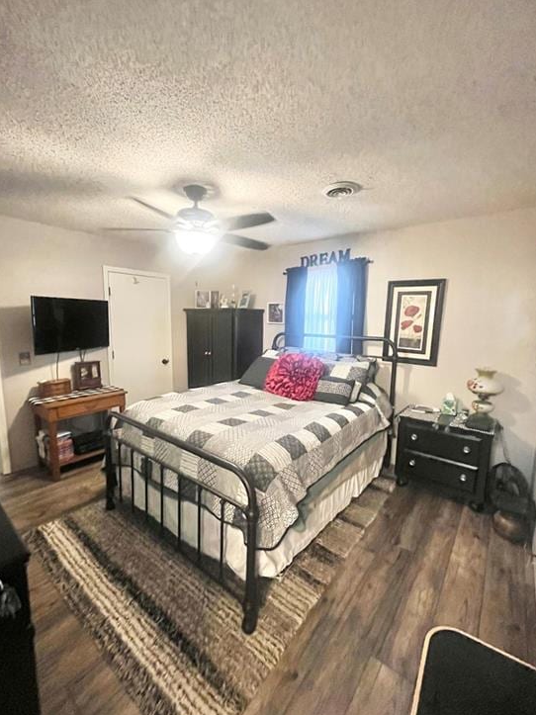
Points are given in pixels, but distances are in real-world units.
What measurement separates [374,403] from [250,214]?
2.03m

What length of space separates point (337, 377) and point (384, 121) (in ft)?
6.52

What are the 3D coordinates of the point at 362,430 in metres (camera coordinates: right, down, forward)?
(0.79, 0.61, 2.60)

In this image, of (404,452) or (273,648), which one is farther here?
(404,452)

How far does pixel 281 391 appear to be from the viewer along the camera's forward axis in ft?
9.74

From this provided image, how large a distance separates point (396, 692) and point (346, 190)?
2733 millimetres

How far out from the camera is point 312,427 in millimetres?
2143

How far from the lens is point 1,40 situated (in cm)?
102

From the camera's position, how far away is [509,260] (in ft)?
8.62

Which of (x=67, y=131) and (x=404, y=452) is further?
(x=404, y=452)

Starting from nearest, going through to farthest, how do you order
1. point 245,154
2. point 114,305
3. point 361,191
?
point 245,154 < point 361,191 < point 114,305

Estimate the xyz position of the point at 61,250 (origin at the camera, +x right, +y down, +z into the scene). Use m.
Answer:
(-2.15, -1.11, 3.25)

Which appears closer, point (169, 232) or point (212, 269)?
point (169, 232)

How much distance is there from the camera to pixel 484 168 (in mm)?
1870

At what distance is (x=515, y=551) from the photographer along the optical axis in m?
2.13

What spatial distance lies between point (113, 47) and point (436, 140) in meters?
1.46

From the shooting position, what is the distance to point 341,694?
4.24ft

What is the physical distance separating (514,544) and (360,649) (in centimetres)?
149

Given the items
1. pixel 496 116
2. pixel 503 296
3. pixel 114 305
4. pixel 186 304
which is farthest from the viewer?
pixel 186 304

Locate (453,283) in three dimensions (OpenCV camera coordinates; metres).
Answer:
(1.71, -0.68, 2.90)

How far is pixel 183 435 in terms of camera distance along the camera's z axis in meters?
1.96

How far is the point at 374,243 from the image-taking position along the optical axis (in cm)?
329

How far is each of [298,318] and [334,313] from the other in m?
0.49
